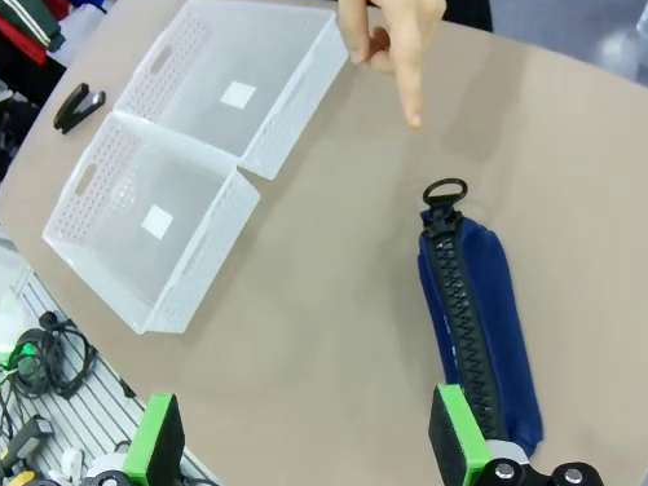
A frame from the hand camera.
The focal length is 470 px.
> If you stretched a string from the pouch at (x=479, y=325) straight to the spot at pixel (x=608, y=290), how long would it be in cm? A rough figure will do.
15
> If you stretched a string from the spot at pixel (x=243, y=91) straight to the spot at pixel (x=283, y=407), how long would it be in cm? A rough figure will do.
42
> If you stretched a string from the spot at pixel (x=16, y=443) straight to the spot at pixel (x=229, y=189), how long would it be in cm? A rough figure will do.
73
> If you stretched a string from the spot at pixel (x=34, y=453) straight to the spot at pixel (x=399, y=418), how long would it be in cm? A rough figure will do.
80
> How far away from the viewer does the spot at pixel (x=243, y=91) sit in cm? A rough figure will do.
63
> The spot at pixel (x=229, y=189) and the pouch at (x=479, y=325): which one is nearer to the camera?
pouch at (x=479, y=325)
